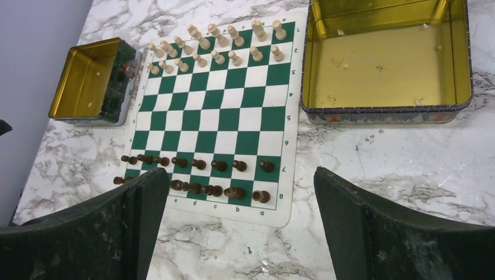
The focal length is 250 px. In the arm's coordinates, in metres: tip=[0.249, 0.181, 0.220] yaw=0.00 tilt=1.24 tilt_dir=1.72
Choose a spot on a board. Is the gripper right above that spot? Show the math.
Board: at (217, 114)
Going straight down, the gripper lands at: (310, 204)
Offset right in the picture ~ -0.137 m
Offset up in the picture ~ 0.151 m
Picture right, in the arm's axes = (cos(yaw), sin(yaw)) = (cos(0.00), sin(0.00)) = (1.000, 0.000)
Picture up, in the arm's axes = (-sin(yaw), cos(yaw)) = (0.000, 1.000)
Move = offset right * picture right + offset up * picture up = -0.137 * (1.000, 0.000) + 0.151 * (0.000, 1.000) = (-0.137, 0.151) m
Target = tip + move = (0.249, 0.181) + (-0.137, 0.151) = (0.112, 0.332) m
Length of the move = sqrt((-0.137)**2 + 0.151**2) = 0.204 m
Lined up (within 0.02 m)? 0.204 >= 0.02, so no
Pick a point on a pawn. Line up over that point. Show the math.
Pawn: at (257, 53)
Going straight down, the gripper lands at: (310, 204)
Offset right in the picture ~ -0.060 m
Offset up in the picture ~ 0.237 m
Picture right, in the arm's axes = (cos(yaw), sin(yaw)) = (cos(0.00), sin(0.00)) = (1.000, 0.000)
Picture up, in the arm's axes = (-sin(yaw), cos(yaw)) = (0.000, 1.000)
Move = offset right * picture right + offset up * picture up = -0.060 * (1.000, 0.000) + 0.237 * (0.000, 1.000) = (-0.060, 0.237) m
Target = tip + move = (0.249, 0.181) + (-0.060, 0.237) = (0.189, 0.418) m
Length of the move = sqrt((-0.060)**2 + 0.237**2) = 0.244 m
Lined up before moving (within 0.02 m)? 0.244 >= 0.02, so no
